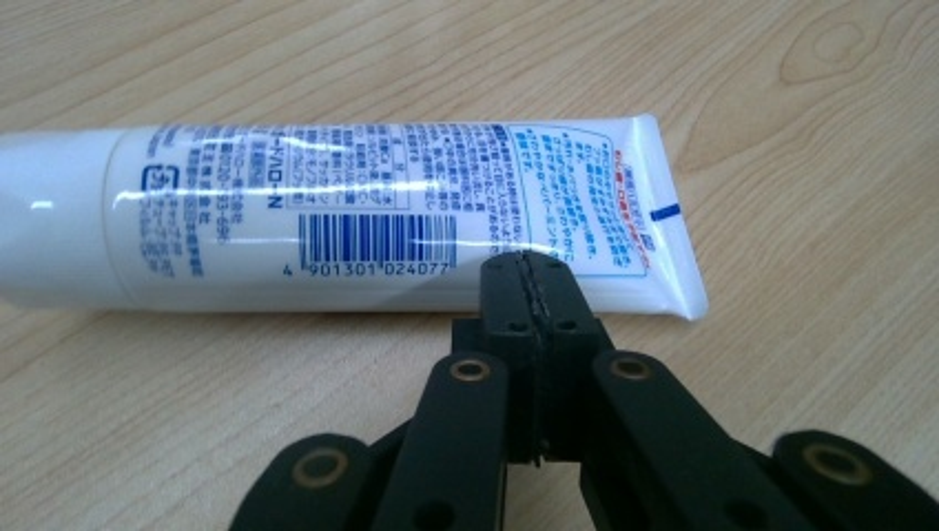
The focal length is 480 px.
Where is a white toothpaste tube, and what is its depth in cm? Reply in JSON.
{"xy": [178, 217], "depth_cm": 9.9}
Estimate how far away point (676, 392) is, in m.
0.066
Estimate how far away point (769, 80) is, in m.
0.160
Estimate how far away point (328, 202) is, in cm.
10.5
